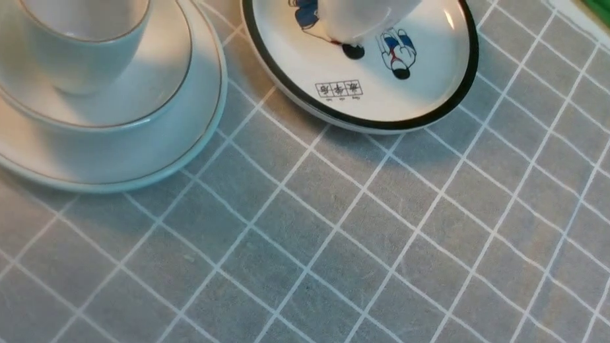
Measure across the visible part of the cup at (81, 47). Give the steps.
Real span ≈ 5.9 cm
Edge pixels: (28, 47), (137, 47)
Apparent span = 137 − 28 = 109 px
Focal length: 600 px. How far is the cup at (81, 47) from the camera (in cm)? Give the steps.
Depth = focal length × real span / apparent span = 600 × 5.9 / 109 = 32.5 cm
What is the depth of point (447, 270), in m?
0.428
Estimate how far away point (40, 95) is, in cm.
36.1
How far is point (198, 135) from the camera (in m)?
0.395
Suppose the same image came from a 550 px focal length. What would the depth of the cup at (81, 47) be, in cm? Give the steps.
Depth = focal length × real span / apparent span = 550 × 5.9 / 109 = 29.8 cm
